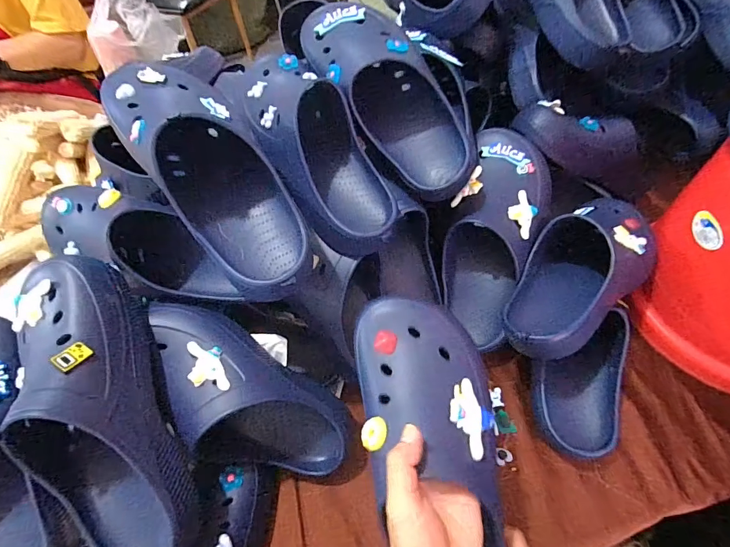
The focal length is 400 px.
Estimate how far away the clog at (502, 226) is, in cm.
52.5
